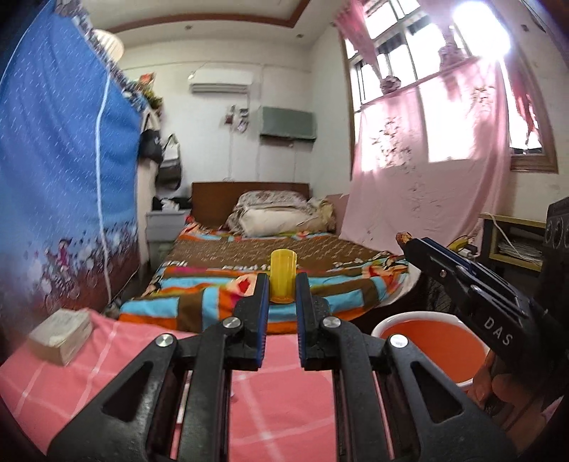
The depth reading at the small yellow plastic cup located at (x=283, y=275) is 11.7 cm.
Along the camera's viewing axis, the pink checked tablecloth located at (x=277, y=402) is 18.6 cm out.
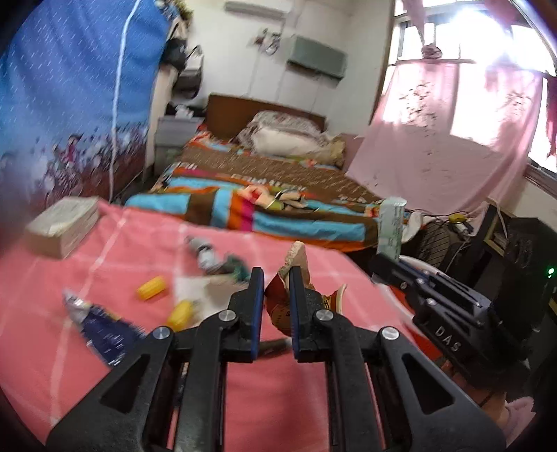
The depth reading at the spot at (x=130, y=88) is 86.3 cm.
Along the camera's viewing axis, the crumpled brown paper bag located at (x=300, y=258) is 12.1 cm out.
